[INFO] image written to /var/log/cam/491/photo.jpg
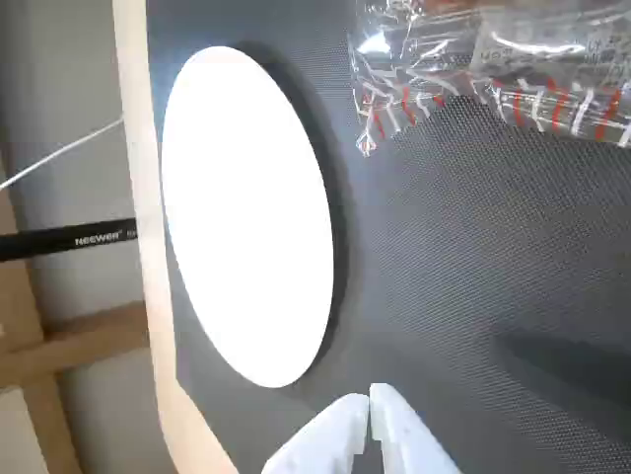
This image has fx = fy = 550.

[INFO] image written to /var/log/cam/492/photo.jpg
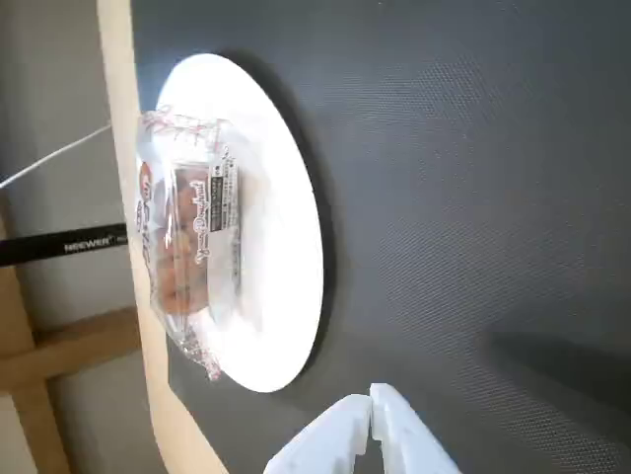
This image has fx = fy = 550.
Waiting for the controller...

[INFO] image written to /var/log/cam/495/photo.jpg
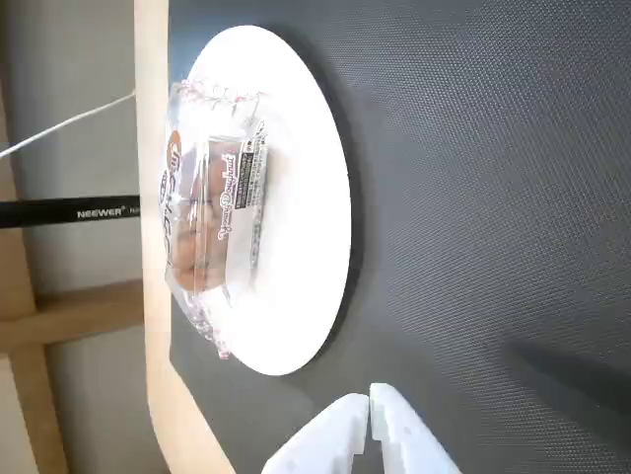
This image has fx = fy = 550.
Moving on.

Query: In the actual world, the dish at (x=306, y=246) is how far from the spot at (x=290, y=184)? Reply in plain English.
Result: The distance separating the dish at (x=306, y=246) and the spot at (x=290, y=184) is roughly 0.9 inches.
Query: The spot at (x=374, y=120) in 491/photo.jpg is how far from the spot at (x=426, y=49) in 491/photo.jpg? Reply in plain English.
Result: Measured in 3D, the distance from the spot at (x=426, y=49) in 491/photo.jpg to the spot at (x=374, y=120) in 491/photo.jpg is 1.1 inches.
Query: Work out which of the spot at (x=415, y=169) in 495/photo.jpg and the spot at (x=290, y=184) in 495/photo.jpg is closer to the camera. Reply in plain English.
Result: Looking at the spot at (x=415, y=169) in 495/photo.jpg and the spot at (x=290, y=184) in 495/photo.jpg, the camera sits closer to the spot at (x=415, y=169) in 495/photo.jpg.
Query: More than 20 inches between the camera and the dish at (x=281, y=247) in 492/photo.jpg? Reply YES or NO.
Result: NO
